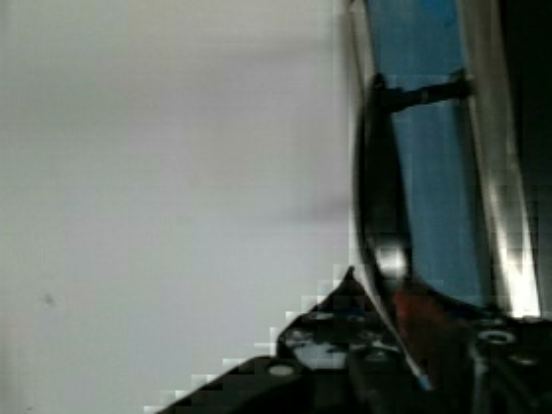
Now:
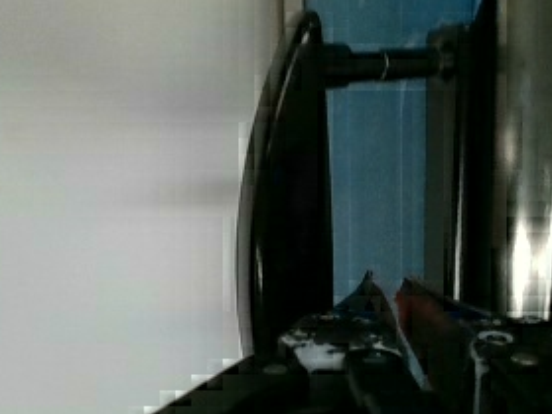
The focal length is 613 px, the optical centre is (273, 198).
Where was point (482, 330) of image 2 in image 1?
on the gripper
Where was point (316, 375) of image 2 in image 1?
on the gripper
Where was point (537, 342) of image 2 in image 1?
on the gripper
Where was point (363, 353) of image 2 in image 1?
on the gripper
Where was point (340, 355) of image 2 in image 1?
on the gripper
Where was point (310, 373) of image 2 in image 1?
on the gripper
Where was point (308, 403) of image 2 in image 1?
on the gripper
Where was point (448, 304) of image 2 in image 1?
on the gripper
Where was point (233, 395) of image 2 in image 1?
on the gripper
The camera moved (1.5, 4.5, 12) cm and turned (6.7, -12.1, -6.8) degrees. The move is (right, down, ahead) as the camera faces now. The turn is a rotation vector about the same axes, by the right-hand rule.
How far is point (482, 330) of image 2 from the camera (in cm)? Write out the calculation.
Same point in image 1: it moves with the camera, so can't triangulate
Depth by eye ≈ 13.6 cm
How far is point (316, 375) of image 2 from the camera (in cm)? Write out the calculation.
Same point in image 1: it moves with the camera, so can't triangulate
Depth by eye ≈ 11.0 cm
